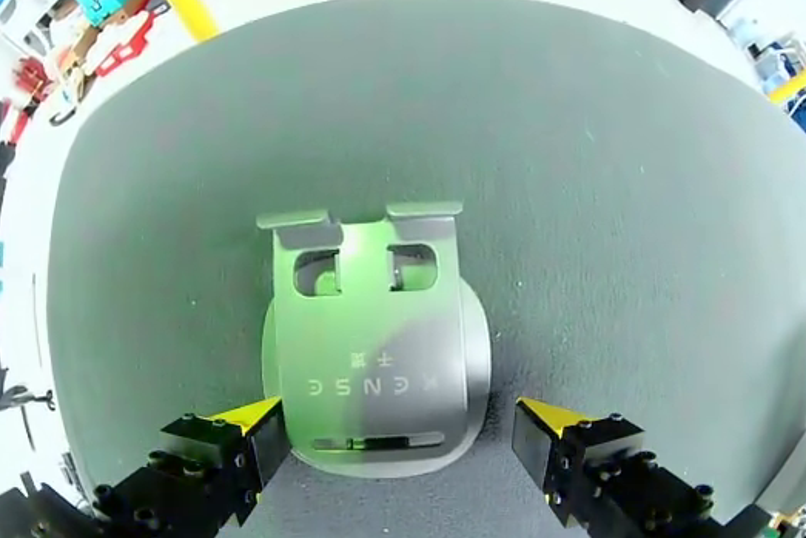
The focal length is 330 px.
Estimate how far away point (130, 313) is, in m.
0.11
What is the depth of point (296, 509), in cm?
10.8
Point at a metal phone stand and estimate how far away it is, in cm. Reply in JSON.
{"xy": [373, 364], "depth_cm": 9.5}
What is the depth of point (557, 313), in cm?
11.7
